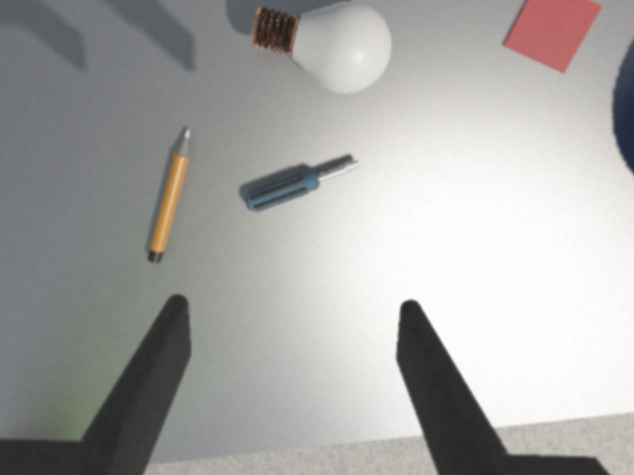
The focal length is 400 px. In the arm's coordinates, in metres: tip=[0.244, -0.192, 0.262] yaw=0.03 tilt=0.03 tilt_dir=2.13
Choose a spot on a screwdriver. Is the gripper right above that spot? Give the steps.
Screwdriver: at (292, 187)
Spot straight below the gripper: (297, 196)
Gap right in the picture ≈ -0.005 m
Gap up in the picture ≈ 0.007 m
Picture right, in the arm's axes = (cos(yaw), sin(yaw)) = (cos(0.03), sin(0.03)) = (1.000, 0.030)
Picture up, in the arm's axes = (-sin(yaw), cos(yaw)) = (-0.030, 1.000)
Move = gap right × picture right + gap up × picture up = -0.005 × (1.000, 0.030) + 0.007 × (-0.030, 1.000) = (-0.005, 0.007) m
Target = tip + move = (0.244, -0.192) + (-0.005, 0.007) = (0.239, -0.185) m
Length of the move = √((-0.005)² + 0.007²) = 0.009 m
Lined up (within 0.02 m)? 0.009 < 0.02, so yes
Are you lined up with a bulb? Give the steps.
Bulb: at (329, 42)
Spot straight below the gripper: (297, 196)
Gap right in the picture ≈ 0.016 m
Gap up in the picture ≈ 0.099 m
Picture right, in the arm's axes = (cos(yaw), sin(yaw)) = (cos(0.03), sin(0.03)) = (1.000, 0.030)
Picture up, in the arm's axes = (-sin(yaw), cos(yaw)) = (-0.030, 1.000)
Move = gap right × picture right + gap up × picture up = 0.016 × (1.000, 0.030) + 0.099 × (-0.030, 1.000) = (0.013, 0.099) m
Target = tip + move = (0.244, -0.192) + (0.013, 0.099) = (0.257, -0.093) m
Length of the move = √(0.013² + 0.099²) = 0.100 m
Lined up (within 0.02 m)? 0.100 ≥ 0.02, so no
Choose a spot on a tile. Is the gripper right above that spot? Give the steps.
Tile: at (552, 24)
Spot straight below the gripper: (297, 196)
Gap right in the picture ≈ 0.166 m
Gap up in the picture ≈ 0.116 m
Picture right, in the arm's axes = (cos(yaw), sin(yaw)) = (cos(0.03), sin(0.03)) = (1.000, 0.030)
Picture up, in the arm's axes = (-sin(yaw), cos(yaw)) = (-0.030, 1.000)
Move = gap right × picture right + gap up × picture up = 0.166 × (1.000, 0.030) + 0.116 × (-0.030, 1.000) = (0.163, 0.121) m
Target = tip + move = (0.244, -0.192) + (0.163, 0.121) = (0.407, -0.071) m
Length of the move = √(0.163² + 0.121²) = 0.203 m
Lined up (within 0.02 m)? 0.203 ≥ 0.02, so no
